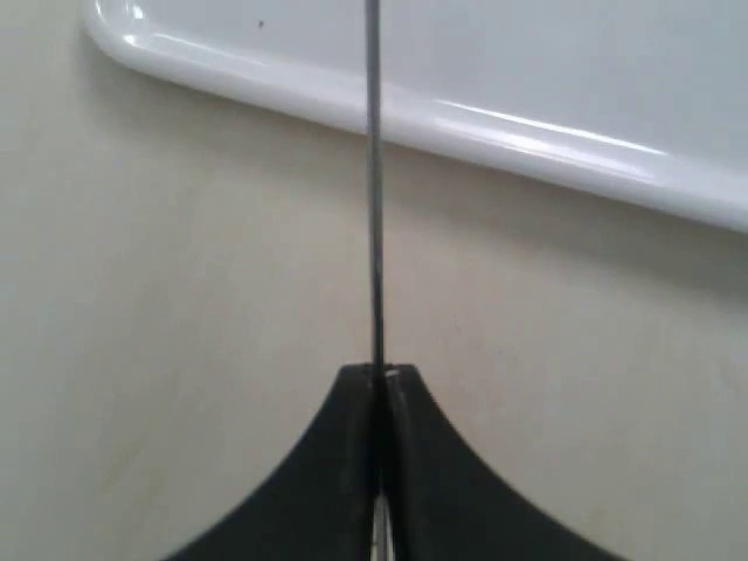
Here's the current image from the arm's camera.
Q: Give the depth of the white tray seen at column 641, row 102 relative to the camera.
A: 16.4 cm
